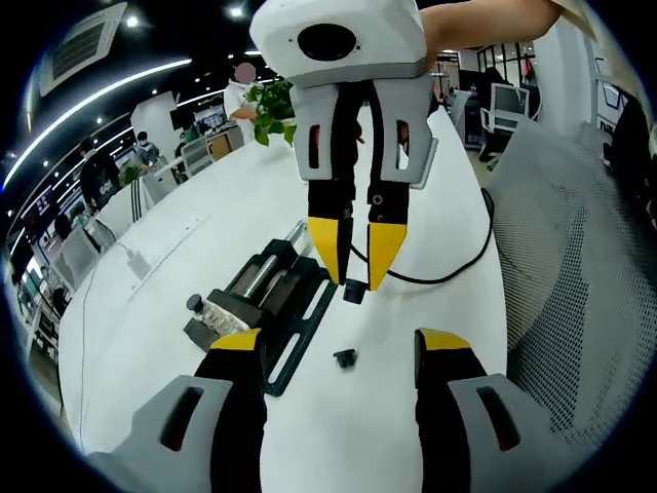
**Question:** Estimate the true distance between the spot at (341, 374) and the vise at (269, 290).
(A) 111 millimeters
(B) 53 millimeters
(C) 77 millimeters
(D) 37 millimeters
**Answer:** A

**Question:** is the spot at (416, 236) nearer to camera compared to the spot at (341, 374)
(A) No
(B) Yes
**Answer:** A

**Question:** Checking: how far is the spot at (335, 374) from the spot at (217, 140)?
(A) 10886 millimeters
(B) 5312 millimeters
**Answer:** B

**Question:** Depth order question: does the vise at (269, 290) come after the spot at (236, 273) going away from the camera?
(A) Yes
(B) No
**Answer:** B

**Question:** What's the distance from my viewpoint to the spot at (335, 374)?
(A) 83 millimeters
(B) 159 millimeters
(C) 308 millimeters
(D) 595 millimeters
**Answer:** B

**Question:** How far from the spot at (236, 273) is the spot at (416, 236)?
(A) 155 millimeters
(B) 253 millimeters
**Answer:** B

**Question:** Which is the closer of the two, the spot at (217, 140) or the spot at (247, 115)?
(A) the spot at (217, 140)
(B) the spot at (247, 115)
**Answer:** B

